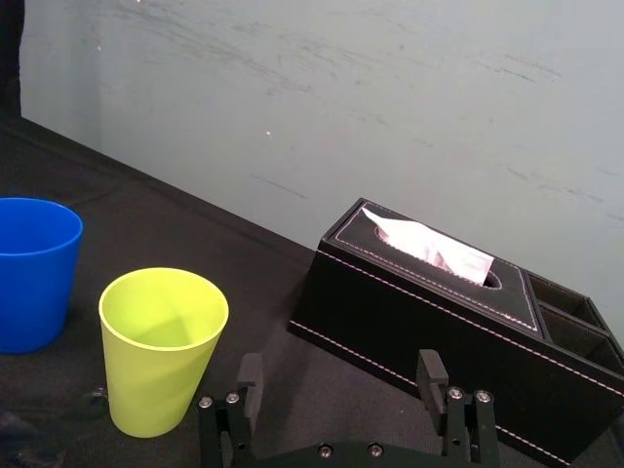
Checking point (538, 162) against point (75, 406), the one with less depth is point (75, 406).
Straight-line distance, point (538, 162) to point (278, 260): 0.432 m.
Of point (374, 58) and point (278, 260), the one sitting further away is point (374, 58).
